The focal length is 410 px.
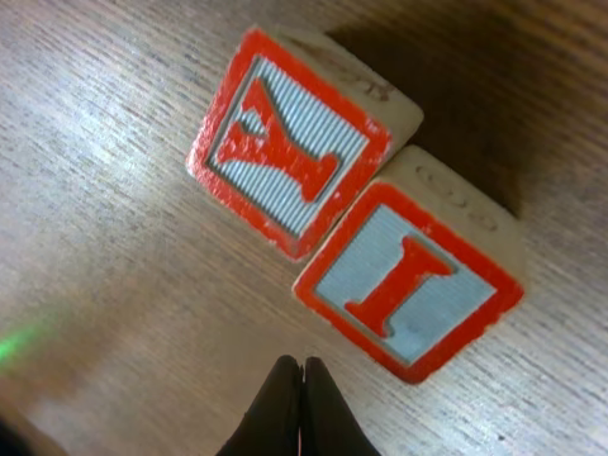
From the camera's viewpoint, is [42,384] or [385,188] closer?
[385,188]

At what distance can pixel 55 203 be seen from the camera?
0.14 meters

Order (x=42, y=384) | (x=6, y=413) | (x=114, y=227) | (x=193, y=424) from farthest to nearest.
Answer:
(x=6, y=413)
(x=42, y=384)
(x=193, y=424)
(x=114, y=227)

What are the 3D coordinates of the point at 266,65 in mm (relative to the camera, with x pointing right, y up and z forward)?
(-6, 25, 63)

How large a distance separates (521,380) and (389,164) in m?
0.07

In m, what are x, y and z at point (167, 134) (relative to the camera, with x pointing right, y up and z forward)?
(-0.038, 0.026, 0.115)

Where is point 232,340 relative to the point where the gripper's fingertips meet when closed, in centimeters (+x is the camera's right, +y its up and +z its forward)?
(-2.2, -0.2, 3.9)

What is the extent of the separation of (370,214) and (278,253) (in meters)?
0.05

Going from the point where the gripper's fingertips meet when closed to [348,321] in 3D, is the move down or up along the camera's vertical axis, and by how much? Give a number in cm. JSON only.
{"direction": "up", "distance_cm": 1.8}

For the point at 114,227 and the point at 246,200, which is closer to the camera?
the point at 246,200

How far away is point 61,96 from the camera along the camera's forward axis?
0.12 meters

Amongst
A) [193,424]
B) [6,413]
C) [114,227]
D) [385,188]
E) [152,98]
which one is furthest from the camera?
[6,413]

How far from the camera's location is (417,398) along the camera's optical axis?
114mm

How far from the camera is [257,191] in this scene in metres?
0.07

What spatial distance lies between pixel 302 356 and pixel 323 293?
0.06m

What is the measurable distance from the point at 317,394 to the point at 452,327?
2.6 centimetres

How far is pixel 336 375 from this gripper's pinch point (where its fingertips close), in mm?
31

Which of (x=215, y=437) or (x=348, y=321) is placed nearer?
(x=348, y=321)

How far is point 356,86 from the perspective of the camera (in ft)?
0.23

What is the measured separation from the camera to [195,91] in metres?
0.11

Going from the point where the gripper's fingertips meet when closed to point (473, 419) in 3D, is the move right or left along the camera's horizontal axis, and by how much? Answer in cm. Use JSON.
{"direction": "right", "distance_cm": 4.7}

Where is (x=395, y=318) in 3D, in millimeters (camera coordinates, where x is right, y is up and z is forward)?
(16, -15, 70)

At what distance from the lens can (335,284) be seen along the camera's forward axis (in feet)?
0.24

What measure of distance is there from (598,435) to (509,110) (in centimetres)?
8.0

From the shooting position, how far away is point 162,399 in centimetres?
16.1

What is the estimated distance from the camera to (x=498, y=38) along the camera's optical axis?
0.255ft
